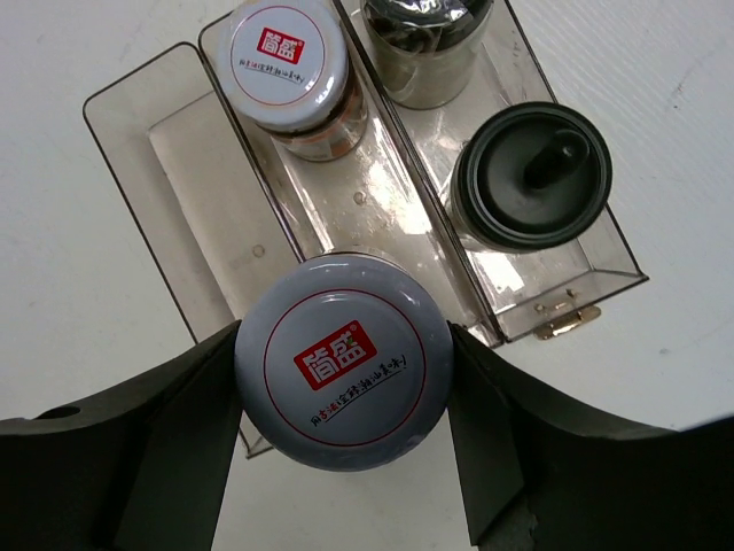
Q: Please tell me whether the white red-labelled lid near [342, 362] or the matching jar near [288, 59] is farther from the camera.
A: The matching jar is further away.
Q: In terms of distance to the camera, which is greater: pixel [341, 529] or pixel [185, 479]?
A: Pixel [341, 529] is the more distant one.
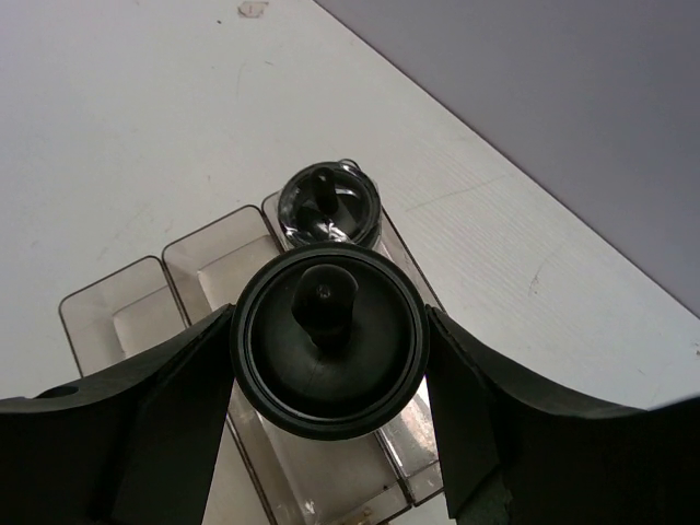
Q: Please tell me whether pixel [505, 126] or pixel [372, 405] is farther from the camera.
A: Pixel [505, 126] is further away.
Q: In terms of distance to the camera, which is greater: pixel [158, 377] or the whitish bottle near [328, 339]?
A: The whitish bottle near [328, 339] is the more distant one.
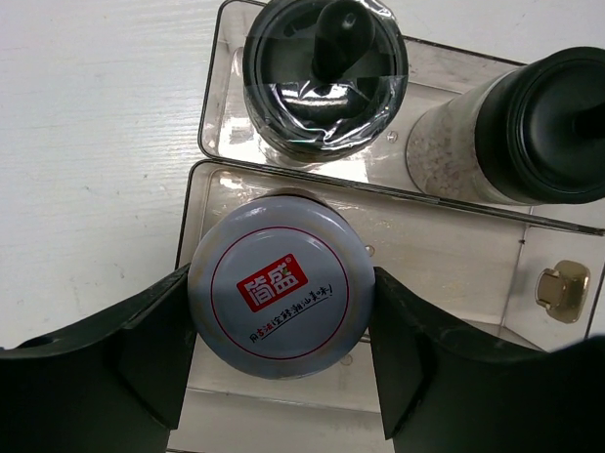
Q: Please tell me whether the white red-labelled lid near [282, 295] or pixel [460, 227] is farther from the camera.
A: Pixel [460, 227] is further away.
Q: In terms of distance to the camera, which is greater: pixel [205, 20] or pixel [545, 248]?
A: Pixel [545, 248] is the more distant one.
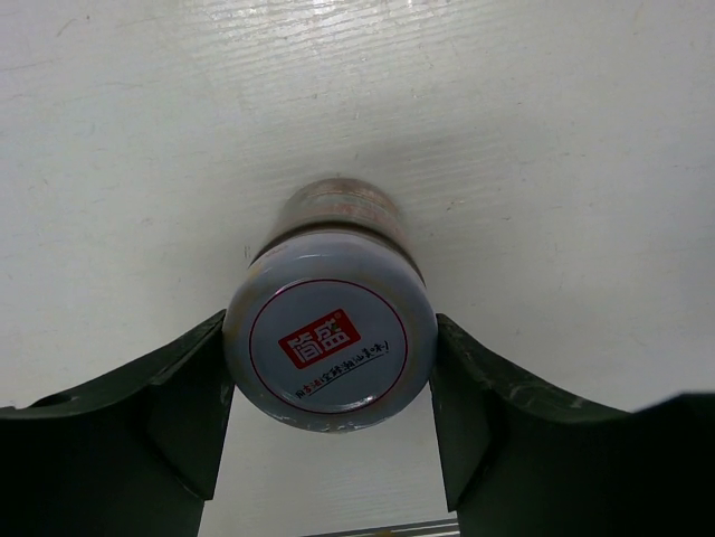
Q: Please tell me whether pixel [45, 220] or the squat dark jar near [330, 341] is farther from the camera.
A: Pixel [45, 220] is further away.
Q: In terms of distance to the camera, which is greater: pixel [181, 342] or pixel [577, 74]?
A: Pixel [577, 74] is the more distant one.
